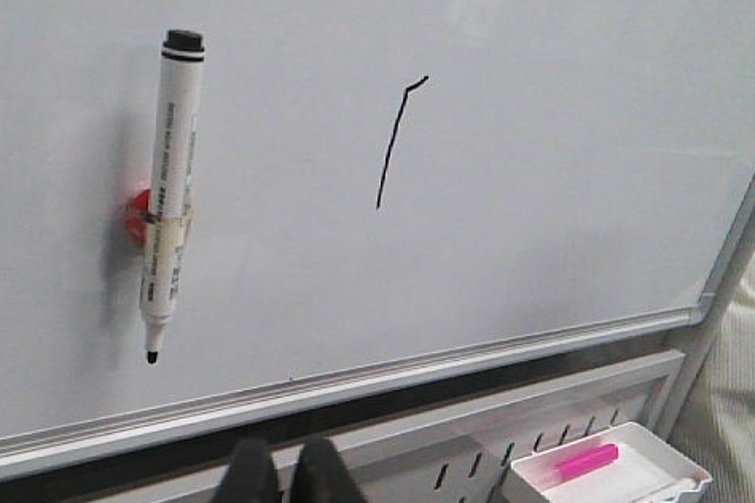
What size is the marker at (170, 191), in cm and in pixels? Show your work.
Real size: about 13.4 cm
Opposite edges: (156, 359), (185, 31)
Apparent size = sqrt((185 - 156)^2 + (359 - 31)^2) = 329 px
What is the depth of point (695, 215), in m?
0.63
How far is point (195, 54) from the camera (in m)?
0.28
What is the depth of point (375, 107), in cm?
37.3
